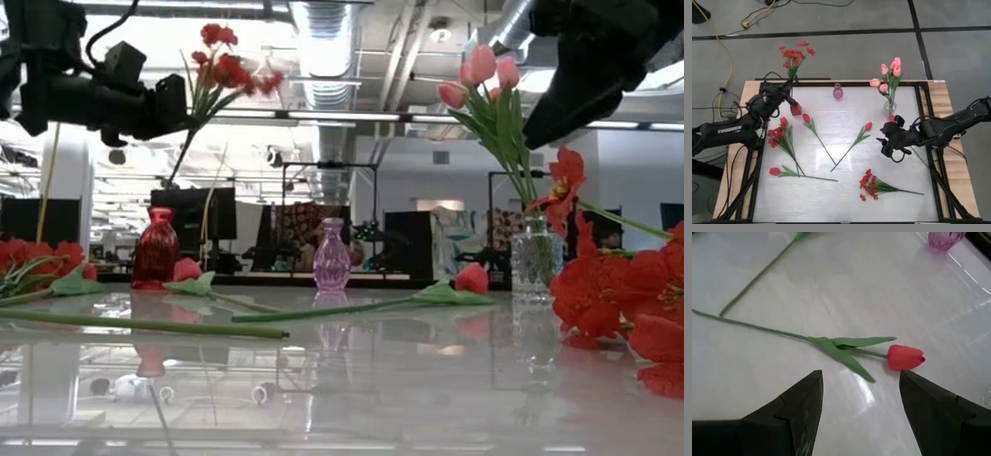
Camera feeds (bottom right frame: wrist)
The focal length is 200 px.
Approach-axis distance from fingertips to the leafy green stem at column 832, row 348, please. I need it in centimeters. A rough figure will do. Don't use digits. sixteen centimetres
Should the TCP slide left or right to align with the leafy green stem at column 832, row 348? left
